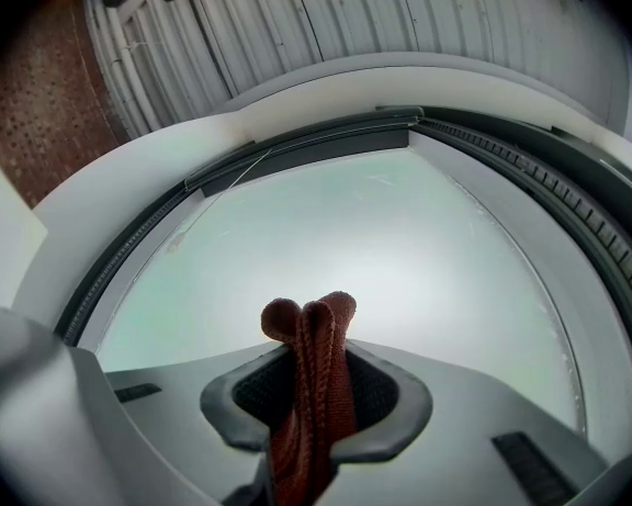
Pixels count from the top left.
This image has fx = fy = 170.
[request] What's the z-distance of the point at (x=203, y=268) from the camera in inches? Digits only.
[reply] 9.8
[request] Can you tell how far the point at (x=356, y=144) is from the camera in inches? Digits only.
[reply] 16.7
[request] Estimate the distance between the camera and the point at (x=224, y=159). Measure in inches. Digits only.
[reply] 19.2
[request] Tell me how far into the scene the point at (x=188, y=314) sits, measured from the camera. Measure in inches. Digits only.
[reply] 7.2
